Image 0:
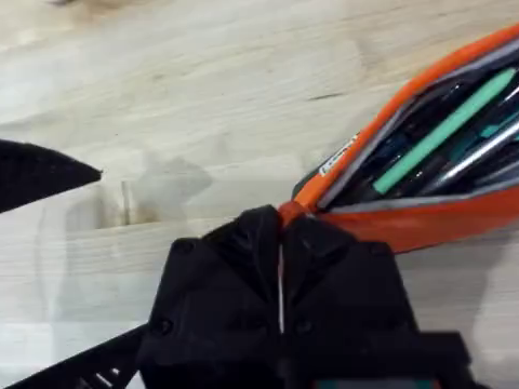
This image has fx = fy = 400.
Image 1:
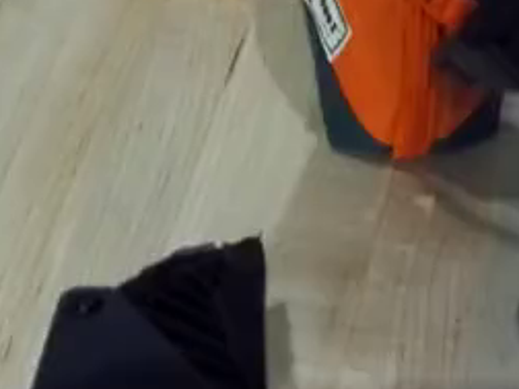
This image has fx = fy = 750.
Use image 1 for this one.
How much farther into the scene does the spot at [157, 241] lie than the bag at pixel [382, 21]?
Approximately 5.7 cm
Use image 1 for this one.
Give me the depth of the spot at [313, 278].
Approximately 33.3 cm
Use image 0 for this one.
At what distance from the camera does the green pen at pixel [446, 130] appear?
Approximately 24.7 cm
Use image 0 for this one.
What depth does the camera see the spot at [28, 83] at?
Approximately 47.1 cm
